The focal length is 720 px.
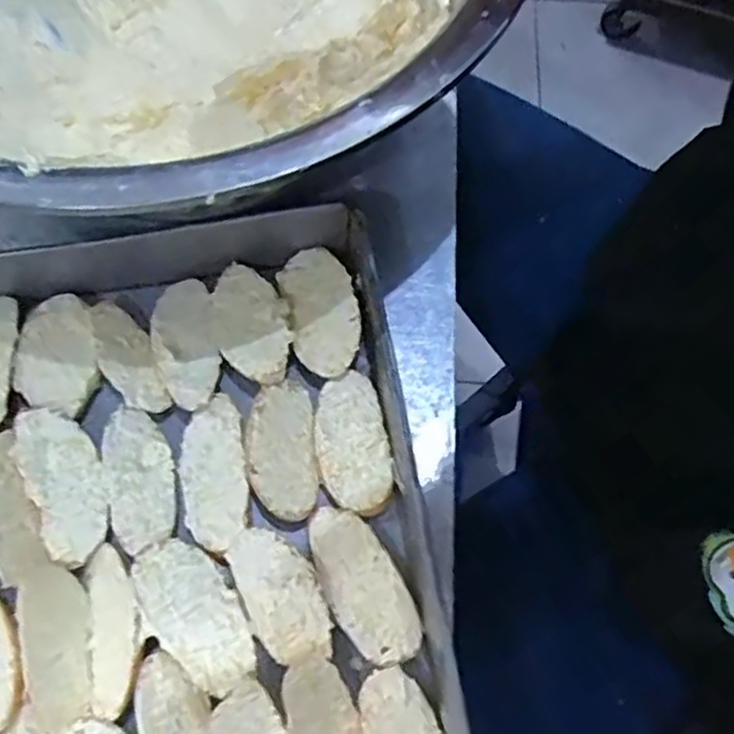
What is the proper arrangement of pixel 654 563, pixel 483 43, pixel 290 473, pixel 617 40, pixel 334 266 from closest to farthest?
pixel 483 43 < pixel 290 473 < pixel 334 266 < pixel 654 563 < pixel 617 40

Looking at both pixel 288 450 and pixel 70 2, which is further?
pixel 70 2

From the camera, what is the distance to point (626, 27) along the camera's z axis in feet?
4.27

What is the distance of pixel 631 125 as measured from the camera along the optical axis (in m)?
1.35

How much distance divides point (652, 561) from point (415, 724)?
0.23 m

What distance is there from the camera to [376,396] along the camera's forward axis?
0.45 meters

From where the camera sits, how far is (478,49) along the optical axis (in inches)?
14.60

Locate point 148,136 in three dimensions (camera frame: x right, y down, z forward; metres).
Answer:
(-0.135, -0.143, 0.448)

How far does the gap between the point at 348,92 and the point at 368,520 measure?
26.1 cm

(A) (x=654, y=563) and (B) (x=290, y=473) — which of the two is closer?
(B) (x=290, y=473)

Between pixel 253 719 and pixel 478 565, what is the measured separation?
0.724 feet

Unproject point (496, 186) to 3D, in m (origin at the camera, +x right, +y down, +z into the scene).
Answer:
(0.100, -0.139, 0.560)

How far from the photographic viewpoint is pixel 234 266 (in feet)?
1.53

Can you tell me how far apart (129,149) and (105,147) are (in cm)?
1.5

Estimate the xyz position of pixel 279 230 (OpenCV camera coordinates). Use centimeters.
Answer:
(-5.5, -8.6, 45.4)

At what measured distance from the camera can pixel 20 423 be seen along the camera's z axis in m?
0.42

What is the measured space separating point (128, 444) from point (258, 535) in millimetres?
96

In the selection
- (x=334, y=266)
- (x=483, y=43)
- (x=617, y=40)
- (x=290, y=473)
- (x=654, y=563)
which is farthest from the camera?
(x=617, y=40)

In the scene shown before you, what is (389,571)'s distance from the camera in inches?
16.31

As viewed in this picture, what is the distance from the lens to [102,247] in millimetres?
429

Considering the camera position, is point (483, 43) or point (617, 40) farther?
point (617, 40)

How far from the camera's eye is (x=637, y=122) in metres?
1.36

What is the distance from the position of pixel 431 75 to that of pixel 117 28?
0.30 metres
